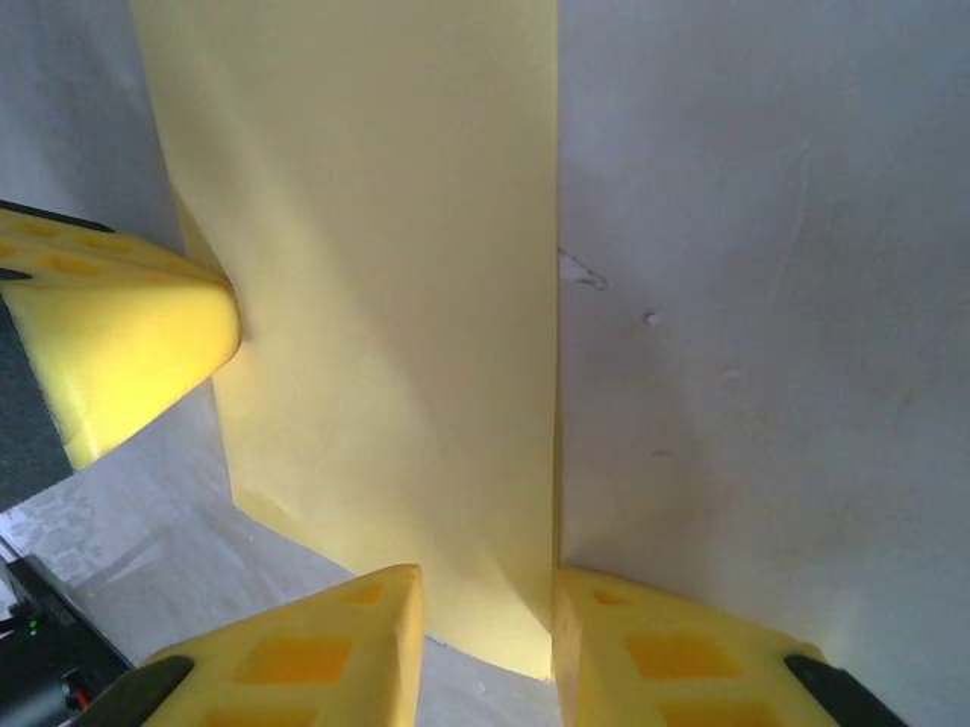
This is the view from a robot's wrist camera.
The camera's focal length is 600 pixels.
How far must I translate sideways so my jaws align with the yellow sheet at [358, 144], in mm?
20 millimetres to the left.
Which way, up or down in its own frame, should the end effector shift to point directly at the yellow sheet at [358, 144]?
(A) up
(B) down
A
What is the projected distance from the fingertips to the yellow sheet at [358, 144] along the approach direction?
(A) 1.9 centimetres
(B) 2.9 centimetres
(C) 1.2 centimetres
B
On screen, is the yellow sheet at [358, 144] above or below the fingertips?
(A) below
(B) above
B
